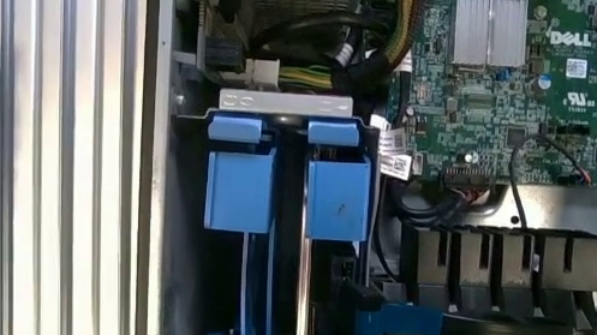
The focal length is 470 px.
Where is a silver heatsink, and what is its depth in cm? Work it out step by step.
Location: (491, 19)
Edge pixels: (454, 28), (526, 31)
Size in pixels = √((526 − 454)² + (31 − 28)²) = 72 px
Physical size ≈ 4.3 cm
Depth = focal length × physical size ÷ size in pixels = 470 × 4.3 ÷ 72 = 28.1 cm
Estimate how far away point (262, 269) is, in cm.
19.9
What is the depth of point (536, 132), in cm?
29.9
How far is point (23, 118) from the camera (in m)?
0.315
